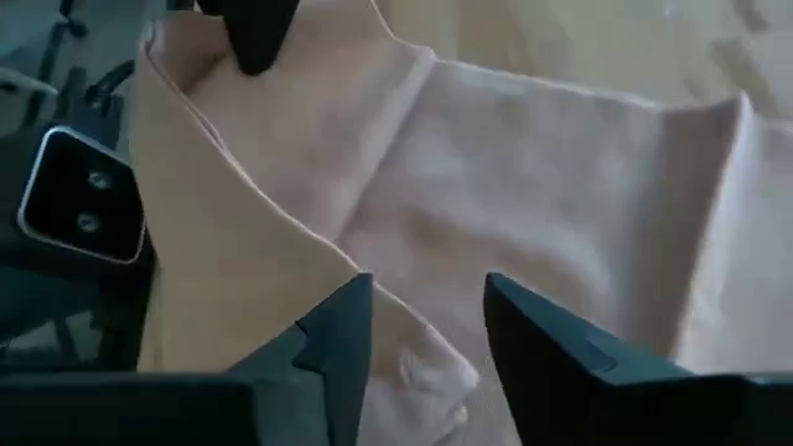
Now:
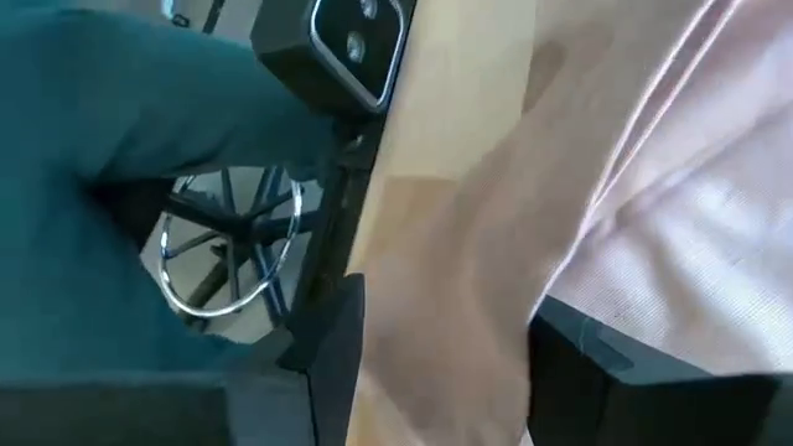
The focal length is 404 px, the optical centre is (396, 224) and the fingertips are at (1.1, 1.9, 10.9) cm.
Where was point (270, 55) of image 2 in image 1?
out of view
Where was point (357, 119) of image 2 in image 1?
[123, 276]
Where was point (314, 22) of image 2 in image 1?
[24, 216]
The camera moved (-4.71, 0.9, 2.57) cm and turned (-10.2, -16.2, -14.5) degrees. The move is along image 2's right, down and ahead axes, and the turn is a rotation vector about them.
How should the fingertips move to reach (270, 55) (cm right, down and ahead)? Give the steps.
In image 1: out of view, so can't triangulate
Depth by eye ≈ 12.7 cm
Right of the camera = (x − centre x) × depth / focal length = (270 − 396) × 12.7 / 404 = -4.0 cm
Down from the camera = (y − centre y) × depth / focal length = (55 − 224) × 12.7 / 404 = -5.3 cm
Offset = (right, down, depth) − fingertips = (-4.0, -5.3, 12.7) − (1.1, 1.9, 10.9) = (-5.1, -7.2, 1.8) cm
Would the fingertips close on that exact spot? no
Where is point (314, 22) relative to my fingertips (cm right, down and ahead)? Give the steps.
In image 1: (24, 216)
Lens distortion: small
Corrected for the turn = (24, 216) rotated by (10.2, 16.2, 14.5) degrees = (205, 84)
Shift in x = 205 − 314 = -109 px
Pixels from centre = 205 − 396 = -191 px
Depth = (focal length × move right − pixels from centre × move ahead) / shift = (404 × (-4.71) − (-191) × 2.57) / (-109) = (-1902.84 − (-490.87)) / (-109) = -1411.97 / (-109) = 13.0 cm
Right of the camera = (x − centre x) × depth / focal length = (314 − 396) × 13.0 / 404 = -2.6 cm
Down from the camera = (y − centre y) × depth / focal length = (22 − 224) × 13.0 / 404 = -6.5 cm
Offset = (right, down, depth) − fingertips = (-2.6, -6.5, 13.0) − (1.1, 1.9, 10.9) = (-3.7, -8.4, 2.1) cm
Would the fingertips close on that exact spot? no
